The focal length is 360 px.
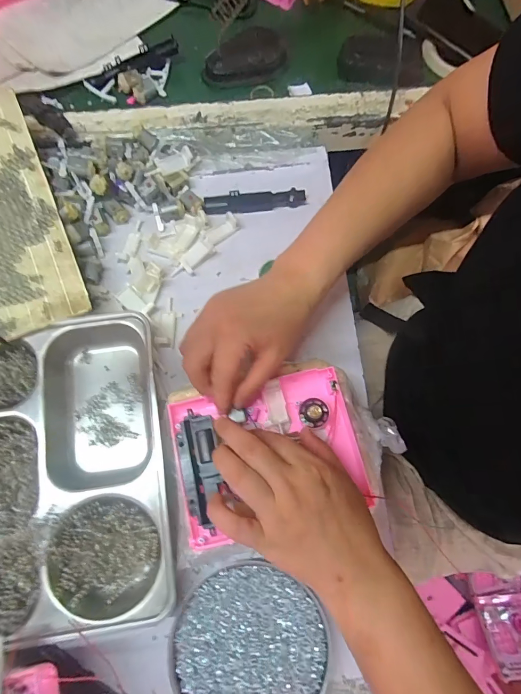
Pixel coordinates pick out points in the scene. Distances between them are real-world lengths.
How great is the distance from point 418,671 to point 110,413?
0.328m

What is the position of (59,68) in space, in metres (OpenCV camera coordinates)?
(-0.256, -0.347, 0.492)

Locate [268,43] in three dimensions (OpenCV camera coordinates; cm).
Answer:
(0.9, -40.1, 52.9)

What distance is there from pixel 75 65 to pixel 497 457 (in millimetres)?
685

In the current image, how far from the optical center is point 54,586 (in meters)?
0.287

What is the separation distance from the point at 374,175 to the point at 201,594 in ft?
1.292

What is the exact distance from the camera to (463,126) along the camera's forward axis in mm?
321

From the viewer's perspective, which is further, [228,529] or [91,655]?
[91,655]

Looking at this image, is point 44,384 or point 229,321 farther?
point 44,384

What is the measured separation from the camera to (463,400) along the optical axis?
40.6 cm

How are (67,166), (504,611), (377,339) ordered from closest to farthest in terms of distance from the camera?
(67,166)
(377,339)
(504,611)

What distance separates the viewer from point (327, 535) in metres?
0.241

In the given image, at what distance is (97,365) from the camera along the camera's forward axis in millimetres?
386

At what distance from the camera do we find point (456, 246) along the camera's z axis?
2.906 ft

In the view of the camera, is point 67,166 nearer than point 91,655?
No

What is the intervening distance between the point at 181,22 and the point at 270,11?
125 millimetres

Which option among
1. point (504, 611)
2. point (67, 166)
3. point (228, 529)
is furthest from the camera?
point (504, 611)

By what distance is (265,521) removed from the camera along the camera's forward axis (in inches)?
9.67

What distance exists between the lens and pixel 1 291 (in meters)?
0.363

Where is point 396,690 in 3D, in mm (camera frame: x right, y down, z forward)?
(86, 219, 212)

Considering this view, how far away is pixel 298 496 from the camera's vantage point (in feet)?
0.813

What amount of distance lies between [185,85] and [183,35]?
76 mm

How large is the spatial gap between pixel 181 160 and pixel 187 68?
0.166 meters
